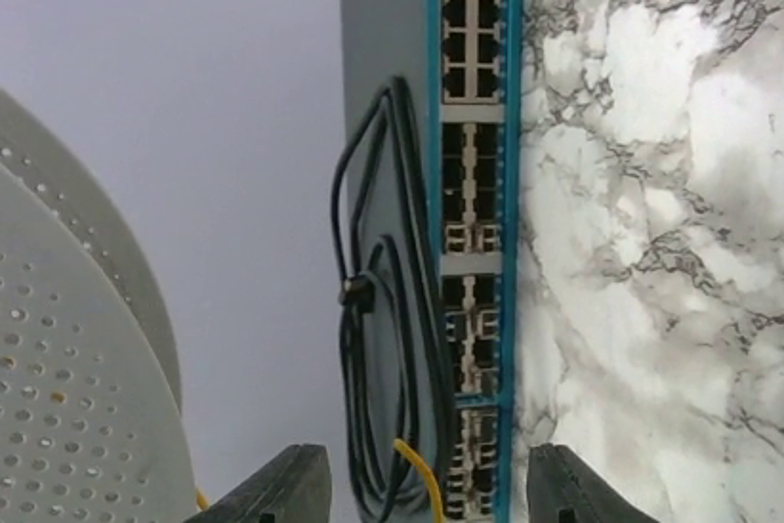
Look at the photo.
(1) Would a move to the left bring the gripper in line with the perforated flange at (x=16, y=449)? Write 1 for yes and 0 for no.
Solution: 1
